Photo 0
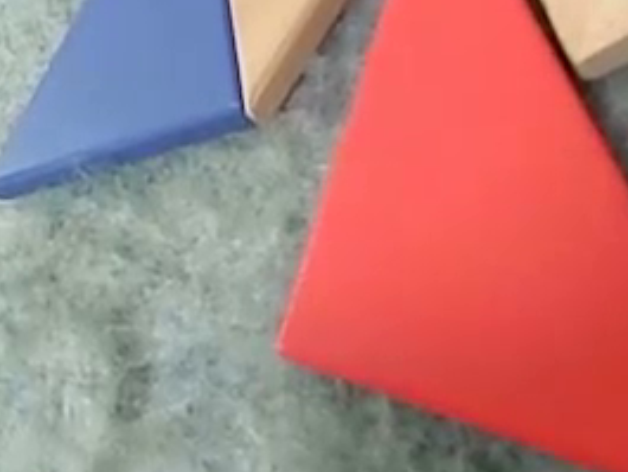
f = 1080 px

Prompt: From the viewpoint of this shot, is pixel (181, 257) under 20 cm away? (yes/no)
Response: yes

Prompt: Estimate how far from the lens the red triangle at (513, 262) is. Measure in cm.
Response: 12.0

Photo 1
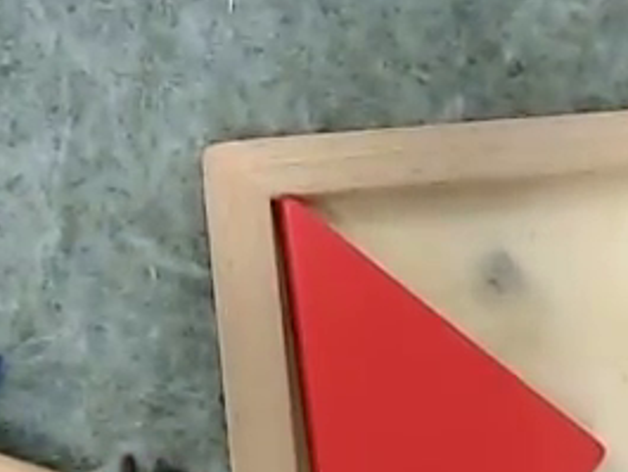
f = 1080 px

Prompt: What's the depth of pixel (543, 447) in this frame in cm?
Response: 15.8

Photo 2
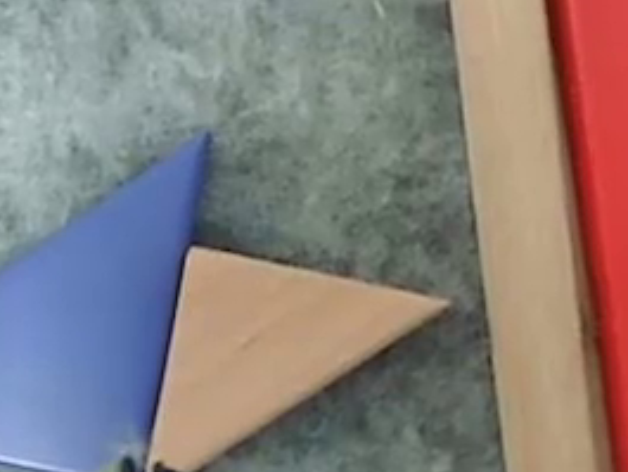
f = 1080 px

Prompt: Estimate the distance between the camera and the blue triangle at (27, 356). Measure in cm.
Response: 12.5

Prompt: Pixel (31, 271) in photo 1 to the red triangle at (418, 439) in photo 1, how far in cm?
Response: 6.2

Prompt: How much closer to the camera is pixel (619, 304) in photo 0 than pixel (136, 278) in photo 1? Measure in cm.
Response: 4.5

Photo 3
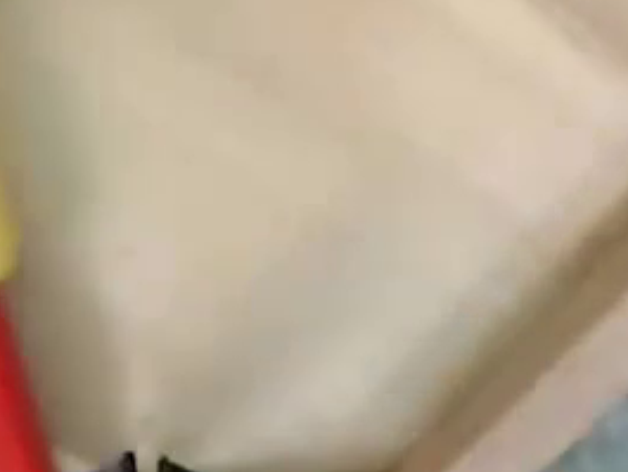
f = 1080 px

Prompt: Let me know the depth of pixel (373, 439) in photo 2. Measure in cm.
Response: 13.4

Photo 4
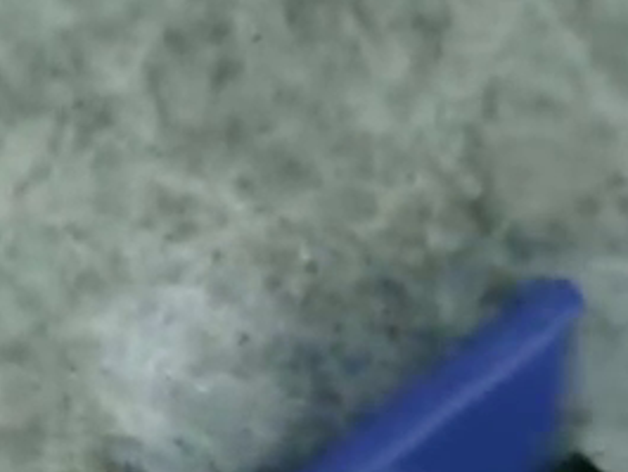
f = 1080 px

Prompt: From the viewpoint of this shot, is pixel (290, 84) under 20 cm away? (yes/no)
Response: yes

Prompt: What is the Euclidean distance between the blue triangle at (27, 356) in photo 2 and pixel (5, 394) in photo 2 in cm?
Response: 0.5

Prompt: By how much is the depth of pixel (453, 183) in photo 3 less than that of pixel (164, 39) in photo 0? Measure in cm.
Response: 3.5

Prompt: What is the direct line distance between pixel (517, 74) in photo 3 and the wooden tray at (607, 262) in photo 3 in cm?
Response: 2.3

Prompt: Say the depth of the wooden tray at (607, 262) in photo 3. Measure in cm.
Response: 11.0

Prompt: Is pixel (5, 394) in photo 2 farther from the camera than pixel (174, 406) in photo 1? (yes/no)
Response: no

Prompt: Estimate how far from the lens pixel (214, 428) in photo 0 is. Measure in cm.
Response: 13.5

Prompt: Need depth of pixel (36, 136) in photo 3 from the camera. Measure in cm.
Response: 9.6

